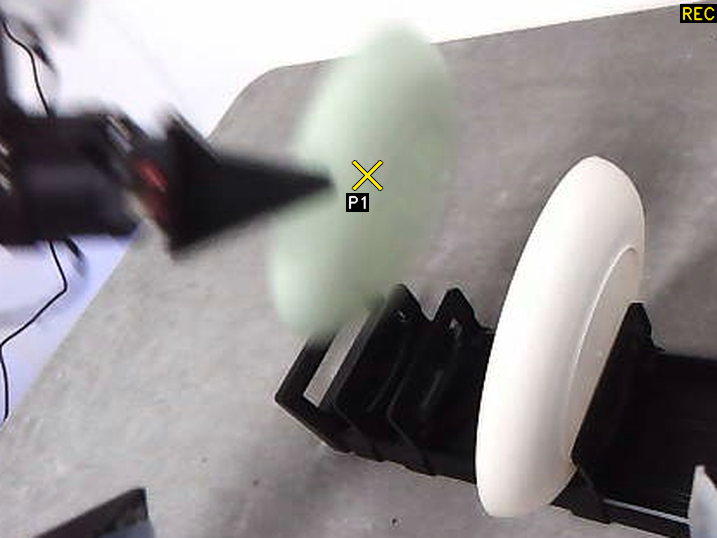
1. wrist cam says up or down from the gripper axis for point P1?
up
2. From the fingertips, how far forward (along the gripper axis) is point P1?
29 centimetres
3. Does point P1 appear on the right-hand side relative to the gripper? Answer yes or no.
no
